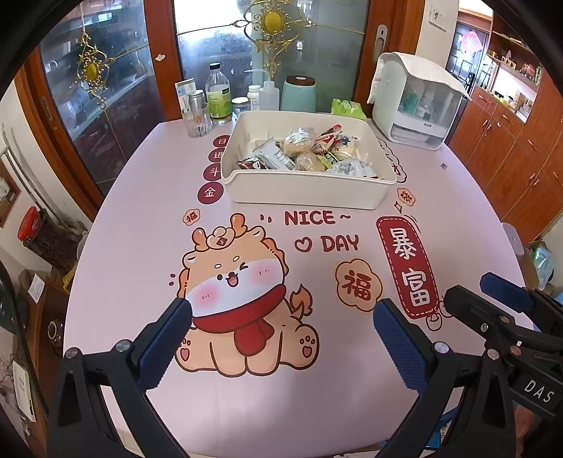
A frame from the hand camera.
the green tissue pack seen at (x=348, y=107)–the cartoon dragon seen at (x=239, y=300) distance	60.2 cm
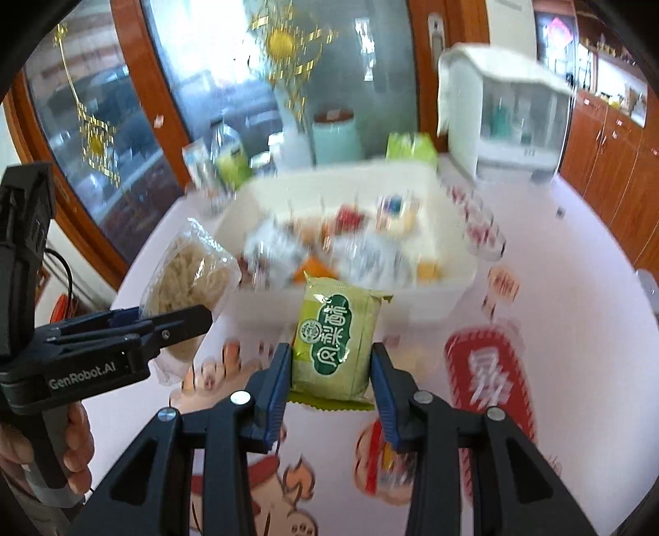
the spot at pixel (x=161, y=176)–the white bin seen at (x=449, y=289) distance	188.3 cm
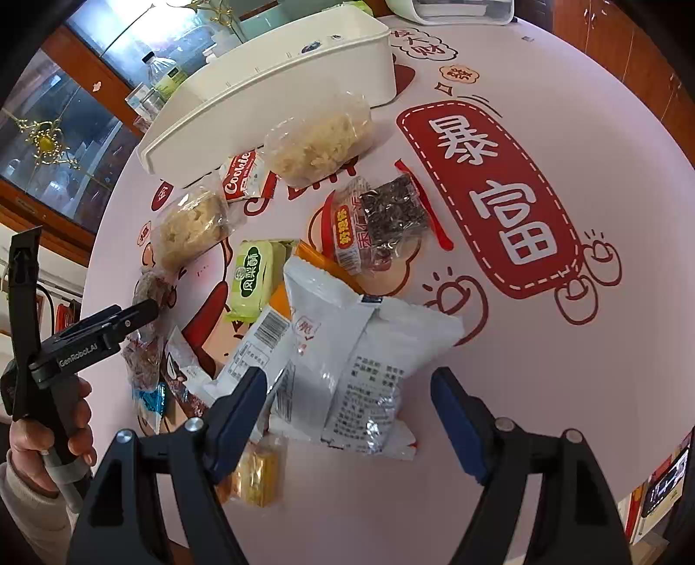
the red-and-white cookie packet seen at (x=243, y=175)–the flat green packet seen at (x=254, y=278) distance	11.7 cm
